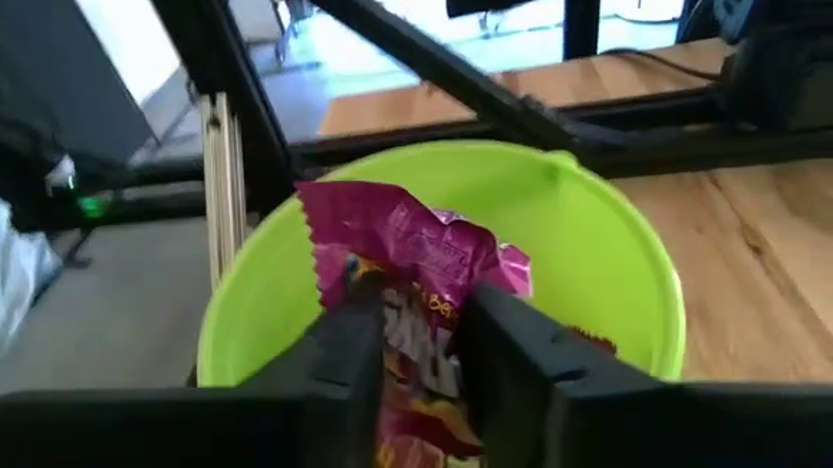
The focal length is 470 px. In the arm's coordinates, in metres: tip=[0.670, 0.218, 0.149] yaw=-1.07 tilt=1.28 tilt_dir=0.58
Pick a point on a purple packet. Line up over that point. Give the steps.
Purple packet: pixel (408, 261)
Going straight down, the gripper lands at: (427, 290)
Offset right in the picture: about -0.001 m
Offset up in the picture: about -0.006 m, ignoring height (the point only appears above the landing spot because of the viewpoint)
Picture right, in the arm's axes = (cos(yaw), sin(yaw)) = (cos(-1.07), sin(-1.07)) = (0.480, -0.877)
Picture up, in the arm's axes = (-sin(yaw), cos(yaw)) = (0.877, 0.480)
Move = offset right * picture right + offset up * picture up = -0.001 * (0.480, -0.877) + (-0.006) * (0.877, 0.480) = (-0.006, -0.002) m
Goal = tip + move = (0.670, 0.218) + (-0.006, -0.002) = (0.664, 0.216) m
Length of the move = sqrt((-0.006)^2 + (-0.002)^2) = 0.006 m
Lined up before moving (within 0.02 m)? 0.006 < 0.02, so yes
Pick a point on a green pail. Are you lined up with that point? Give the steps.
Green pail: pixel (603, 224)
Going straight down, the gripper lands at: (427, 290)
Offset right in the picture: about 0.060 m
Offset up in the picture: about 0.051 m
Picture right, in the arm's axes = (cos(yaw), sin(yaw)) = (cos(-1.07), sin(-1.07)) = (0.480, -0.877)
Picture up, in the arm's axes = (-sin(yaw), cos(yaw)) = (0.877, 0.480)
Move = offset right * picture right + offset up * picture up = 0.060 * (0.480, -0.877) + 0.051 * (0.877, 0.480) = (0.074, -0.028) m
Goal = tip + move = (0.670, 0.218) + (0.074, -0.028) = (0.744, 0.190) m
Length of the move = sqrt(0.074^2 + (-0.028)^2) = 0.079 m
Lined up (within 0.02 m)? 0.079 >= 0.02, so no
